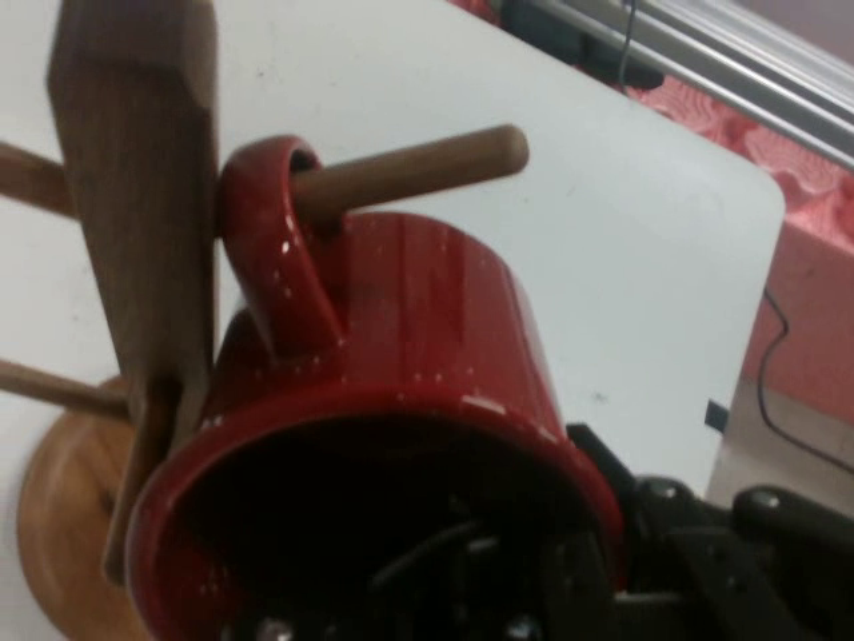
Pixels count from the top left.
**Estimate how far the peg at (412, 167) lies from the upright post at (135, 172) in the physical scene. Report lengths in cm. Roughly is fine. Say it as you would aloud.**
Five centimetres

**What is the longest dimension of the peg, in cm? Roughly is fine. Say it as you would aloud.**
Five centimetres

